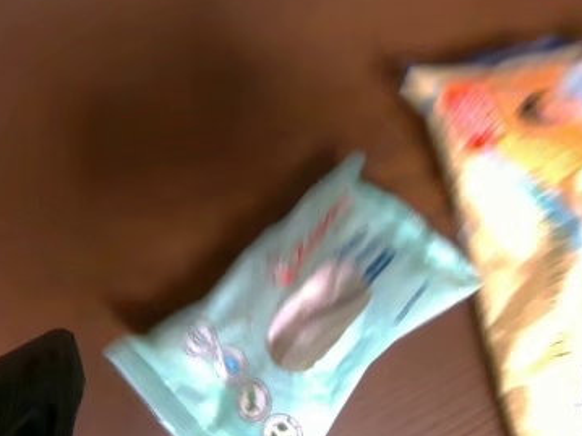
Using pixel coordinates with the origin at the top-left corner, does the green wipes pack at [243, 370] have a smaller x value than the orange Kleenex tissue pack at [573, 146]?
yes
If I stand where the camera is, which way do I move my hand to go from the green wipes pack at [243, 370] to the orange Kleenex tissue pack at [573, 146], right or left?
right
